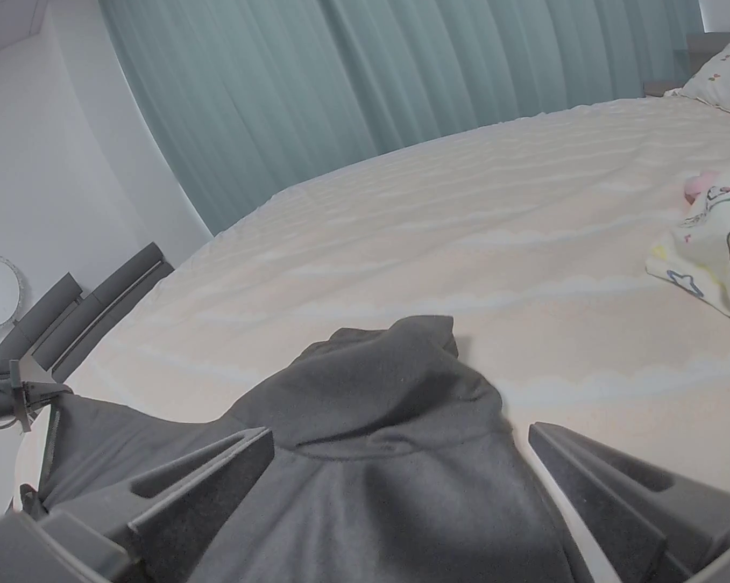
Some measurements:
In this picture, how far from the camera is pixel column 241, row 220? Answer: It's roughly 107.7 cm from the lens.
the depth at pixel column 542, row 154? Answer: Around 37.9 cm.
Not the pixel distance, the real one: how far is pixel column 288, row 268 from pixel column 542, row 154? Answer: Estimated: 44.5 cm.
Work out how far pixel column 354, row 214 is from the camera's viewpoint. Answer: Depth: 47.4 cm.
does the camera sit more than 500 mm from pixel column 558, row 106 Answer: Yes.
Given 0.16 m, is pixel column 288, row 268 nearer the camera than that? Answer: No.
